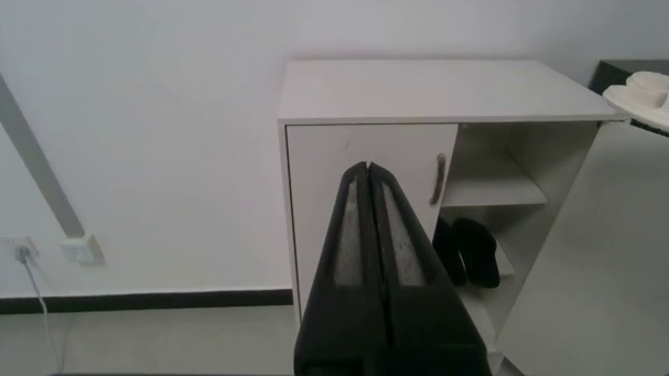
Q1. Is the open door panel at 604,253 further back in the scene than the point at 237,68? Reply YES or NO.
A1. NO

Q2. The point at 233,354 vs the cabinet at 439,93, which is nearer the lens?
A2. the cabinet at 439,93

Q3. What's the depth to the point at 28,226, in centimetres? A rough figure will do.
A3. about 98 centimetres

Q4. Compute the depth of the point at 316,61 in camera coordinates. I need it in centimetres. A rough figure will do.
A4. about 78 centimetres

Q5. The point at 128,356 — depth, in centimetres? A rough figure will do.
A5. about 108 centimetres

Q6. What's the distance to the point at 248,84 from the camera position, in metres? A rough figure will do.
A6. about 0.81 metres

